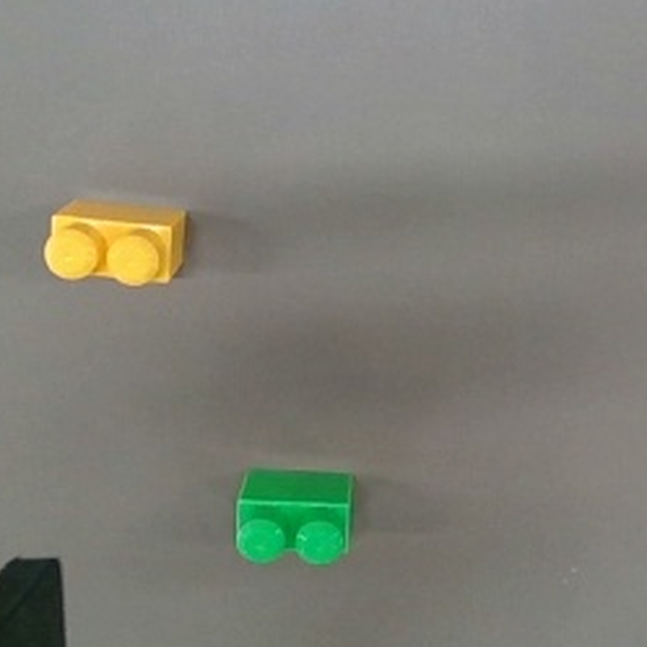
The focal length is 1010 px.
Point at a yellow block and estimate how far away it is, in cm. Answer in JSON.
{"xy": [128, 245], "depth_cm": 51.7}
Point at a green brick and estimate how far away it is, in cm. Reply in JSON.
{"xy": [297, 513], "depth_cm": 56.1}
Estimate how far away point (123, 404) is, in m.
0.584
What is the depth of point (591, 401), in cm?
59.4
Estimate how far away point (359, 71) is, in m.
0.546
